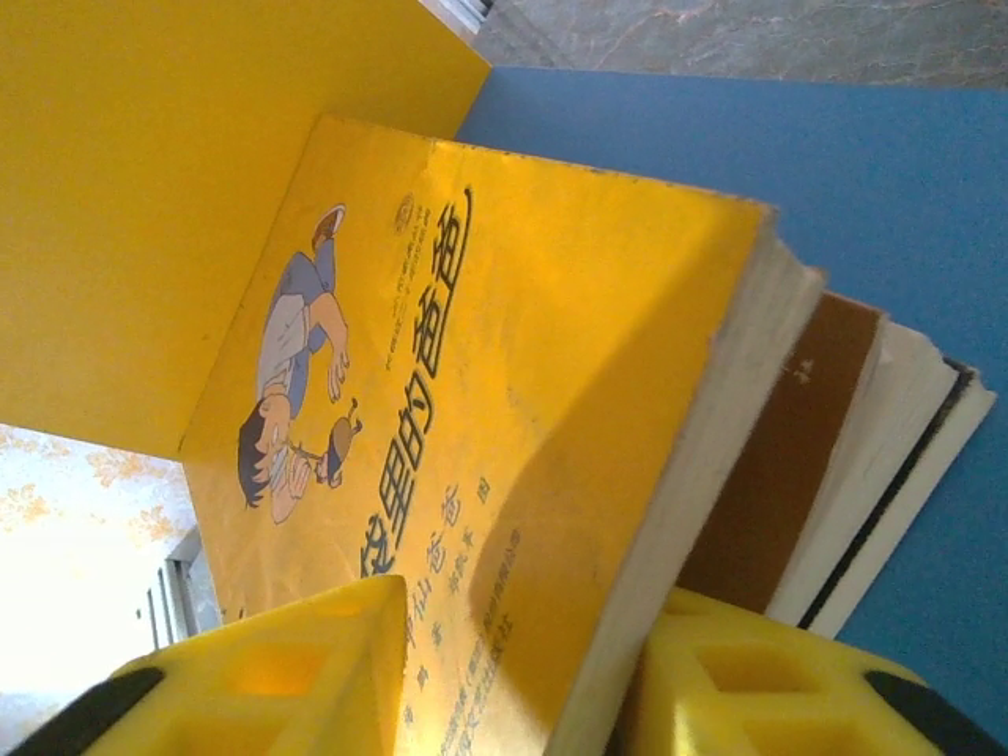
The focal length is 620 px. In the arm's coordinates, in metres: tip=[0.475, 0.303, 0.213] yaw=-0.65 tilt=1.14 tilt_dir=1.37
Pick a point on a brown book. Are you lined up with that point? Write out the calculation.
Brown book: at (796, 457)
Spot straight below the gripper: (512, 604)
Error right in the image ≈ 0.044 m
Error up in the image ≈ 0.013 m
Image right, in the arm's axes = (cos(yaw), sin(yaw)) = (cos(-0.65), sin(-0.65)) = (0.796, -0.605)
Image up, in the arm's axes = (-sin(yaw), cos(yaw)) = (0.605, 0.796)
Move = error right * image right + error up * image up = 0.044 * (0.796, -0.605) + 0.013 * (0.605, 0.796) = (0.043, -0.016) m
New position = tip + move = (0.475, 0.303) + (0.043, -0.016) = (0.518, 0.287) m
Length of the move = sqrt(0.043^2 + (-0.016)^2) = 0.046 m
Lined up (within 0.02 m)? 0.046 >= 0.02, so no
